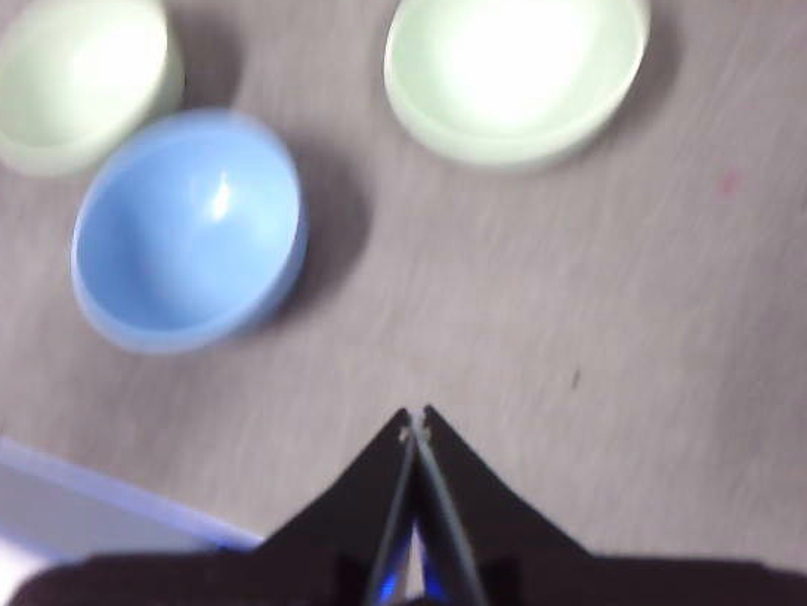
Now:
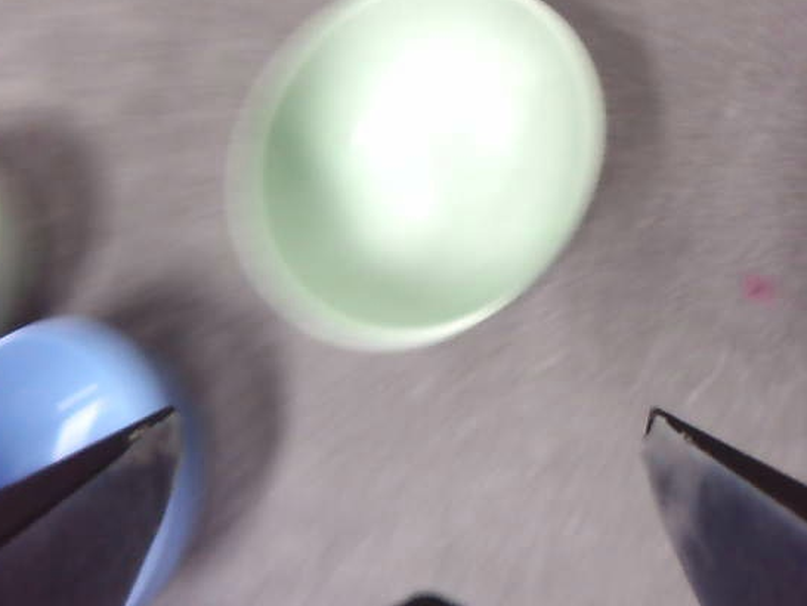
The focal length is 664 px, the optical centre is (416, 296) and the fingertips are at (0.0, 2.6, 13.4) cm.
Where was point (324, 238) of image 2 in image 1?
[427, 93]
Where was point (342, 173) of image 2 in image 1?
[443, 66]
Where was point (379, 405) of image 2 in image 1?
[447, 225]
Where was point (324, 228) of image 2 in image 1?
[427, 89]
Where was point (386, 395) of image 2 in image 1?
[454, 219]
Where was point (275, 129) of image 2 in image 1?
[405, 26]
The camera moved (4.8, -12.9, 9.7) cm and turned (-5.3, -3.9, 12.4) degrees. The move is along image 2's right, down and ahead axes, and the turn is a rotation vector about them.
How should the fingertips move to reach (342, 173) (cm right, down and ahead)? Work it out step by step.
Match in image 1: (443, 66)
Lens distortion: small
Without the rotation = (443, 66) rotated by (5.3, 3.9, -12.4) degrees = (431, -11)
Disparity in y = -11 - 173 = -184 px
Pixels from centre = -11 - 296 = -307 px
Depth = (focal length · move down - pixels from centre · move ahead) / disparity = (664 · (-12.9) - (-307) · 9.7) / (-184) = (-8565.6 - (-2977.9)) / (-184) = -5587.7 / (-184) = 30.4 cm
Right of the camera = (x - centre x) · depth / focal length = (342 - 416) · 30.4 / 664 = -3.4 cm
Down from the camera = (y - centre y) · depth / focal length = (173 - 296) · 30.4 / 664 = -5.6 cm
From the fingertips = (right, down, depth) - fingertips = (-3.4, -5.6, 30.4) - (0.0, 2.6, 13.4) = (-3.4, -8.2, 17.0) cm
Between the fingers? no
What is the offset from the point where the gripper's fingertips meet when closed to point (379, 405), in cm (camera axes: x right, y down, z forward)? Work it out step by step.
Match in image 1: (447, 225)
Lens distortion: small
Without the rotation = (447, 225) rotated by (5.3, 3.9, -12.4) degrees = (470, 152)
Disparity in y = 152 - 405 = -253 px
Pixels from centre = 152 - 296 = -144 px
Depth = (focal length · move down - pixels from centre · move ahead) / disparity = (664 · (-12.9) - (-144) · 9.7) / (-253) = (-8565.6 - (-1396.8)) / (-253) = -7168.8 / (-253) = 28.3 cm
Right of the camera = (x - centre x) · depth / focal length = (379 - 416) · 28.3 / 664 = -1.6 cm
Down from the camera = (y - centre y) · depth / focal length = (405 - 296) · 28.3 / 664 = 4.6 cm
From the fingertips = (right, down, depth) - fingertips = (-1.6, 4.6, 28.3) - (0.0, 2.6, 13.4) = (-1.6, 2.0, 14.9) cm
Between the fingers? no
